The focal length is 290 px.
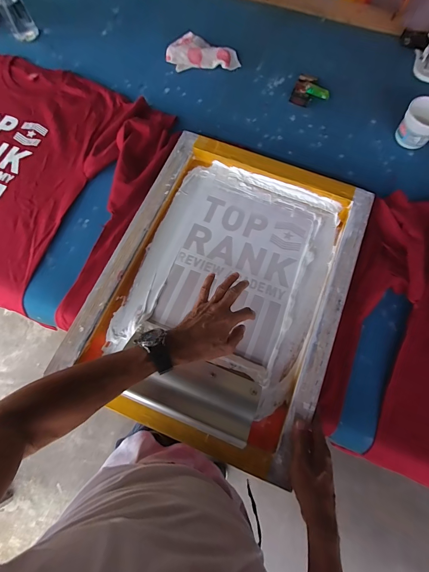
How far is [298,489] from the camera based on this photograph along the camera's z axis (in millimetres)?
430

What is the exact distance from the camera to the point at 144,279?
60.7 cm

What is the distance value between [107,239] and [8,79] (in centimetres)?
60.8

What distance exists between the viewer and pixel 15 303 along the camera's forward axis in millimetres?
598

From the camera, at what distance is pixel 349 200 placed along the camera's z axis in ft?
2.09

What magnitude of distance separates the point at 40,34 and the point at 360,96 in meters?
0.94

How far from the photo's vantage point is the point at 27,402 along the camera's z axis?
33.7 cm

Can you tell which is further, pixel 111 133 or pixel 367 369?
pixel 111 133

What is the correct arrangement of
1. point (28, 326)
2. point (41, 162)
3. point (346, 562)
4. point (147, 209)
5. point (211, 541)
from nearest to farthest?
point (211, 541) < point (147, 209) < point (41, 162) < point (346, 562) < point (28, 326)

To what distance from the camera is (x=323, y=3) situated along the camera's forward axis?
93.2cm

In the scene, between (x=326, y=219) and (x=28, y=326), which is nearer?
(x=326, y=219)

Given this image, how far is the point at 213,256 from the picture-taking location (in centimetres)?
62.7

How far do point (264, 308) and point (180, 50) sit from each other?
74.2cm

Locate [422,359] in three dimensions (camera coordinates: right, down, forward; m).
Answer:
(0.398, 0.140, 0.557)

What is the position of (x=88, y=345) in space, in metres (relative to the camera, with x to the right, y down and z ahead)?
(-0.235, 0.111, 0.545)

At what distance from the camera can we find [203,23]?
2.887 feet

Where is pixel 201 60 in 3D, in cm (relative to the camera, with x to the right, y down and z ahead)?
(-3.6, -62.1, 80.0)

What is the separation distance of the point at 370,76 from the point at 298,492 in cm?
101.8

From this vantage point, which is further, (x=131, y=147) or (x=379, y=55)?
(x=379, y=55)

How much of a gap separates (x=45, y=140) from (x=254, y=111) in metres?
0.53

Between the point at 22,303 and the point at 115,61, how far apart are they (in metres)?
0.72

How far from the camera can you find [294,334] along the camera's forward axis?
1.872 ft

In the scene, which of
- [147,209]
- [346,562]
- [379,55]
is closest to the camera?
[147,209]
